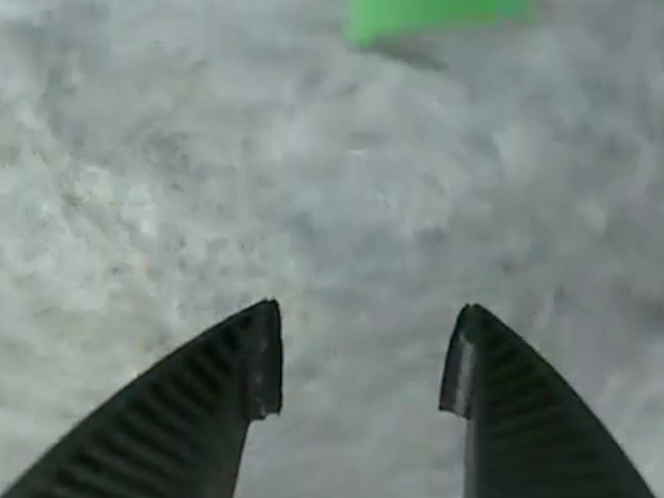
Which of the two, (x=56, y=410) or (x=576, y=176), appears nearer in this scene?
(x=576, y=176)

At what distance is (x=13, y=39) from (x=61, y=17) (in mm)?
13

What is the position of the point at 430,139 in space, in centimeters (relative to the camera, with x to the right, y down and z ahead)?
(2.3, -2.6, 17.3)

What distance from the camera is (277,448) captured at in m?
0.237

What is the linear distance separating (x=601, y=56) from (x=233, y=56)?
82 mm

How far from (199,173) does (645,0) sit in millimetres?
109

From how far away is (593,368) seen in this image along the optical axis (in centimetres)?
20.9

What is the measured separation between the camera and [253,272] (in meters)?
0.199

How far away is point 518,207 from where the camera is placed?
0.182 meters

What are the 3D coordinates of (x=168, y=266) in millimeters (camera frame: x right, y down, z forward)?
(-44, 5, 199)

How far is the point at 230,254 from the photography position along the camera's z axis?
196 mm

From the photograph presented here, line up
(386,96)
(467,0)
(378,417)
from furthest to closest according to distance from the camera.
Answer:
(378,417) > (386,96) > (467,0)

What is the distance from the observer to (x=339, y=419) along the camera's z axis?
0.228m

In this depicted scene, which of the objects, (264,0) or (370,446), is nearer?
(264,0)

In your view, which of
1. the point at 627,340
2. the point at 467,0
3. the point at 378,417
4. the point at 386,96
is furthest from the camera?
the point at 378,417

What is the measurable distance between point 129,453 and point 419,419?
14.4 centimetres

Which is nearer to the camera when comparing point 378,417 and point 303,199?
point 303,199

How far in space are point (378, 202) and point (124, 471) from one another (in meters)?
0.107

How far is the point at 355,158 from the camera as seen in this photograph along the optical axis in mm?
177

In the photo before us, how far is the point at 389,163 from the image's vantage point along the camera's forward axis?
177 mm

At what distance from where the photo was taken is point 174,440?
0.096 m

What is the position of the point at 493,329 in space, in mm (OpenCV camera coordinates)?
(26, 13, 119)
